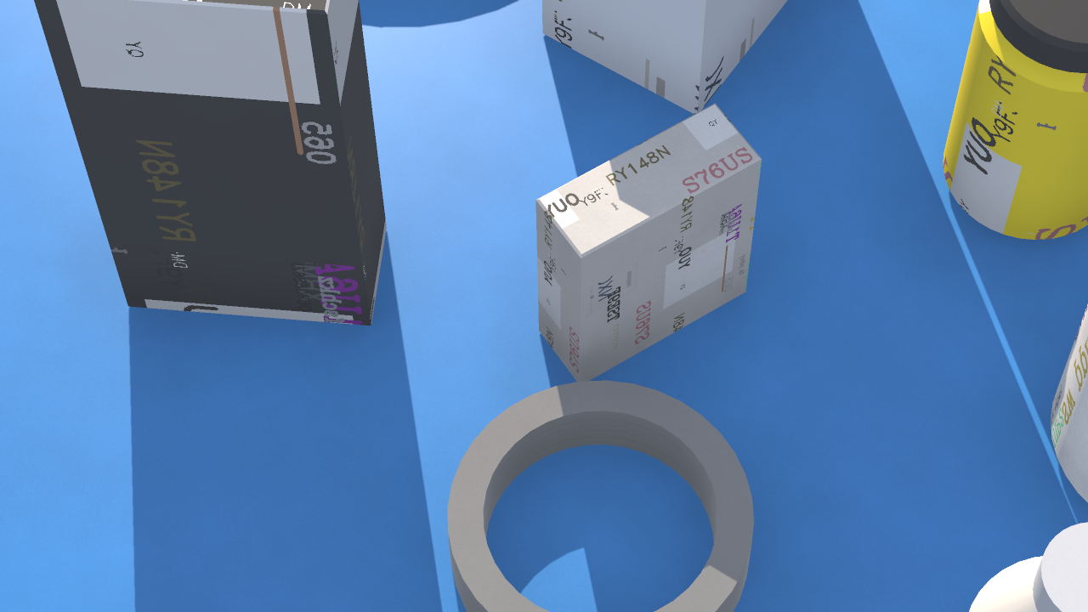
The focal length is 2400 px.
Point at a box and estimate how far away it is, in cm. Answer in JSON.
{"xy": [646, 242], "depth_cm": 77.2}
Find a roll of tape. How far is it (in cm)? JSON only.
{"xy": [592, 425], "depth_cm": 80.2}
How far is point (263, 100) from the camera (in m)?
0.73
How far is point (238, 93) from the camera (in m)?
0.73
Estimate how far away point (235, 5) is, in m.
0.69
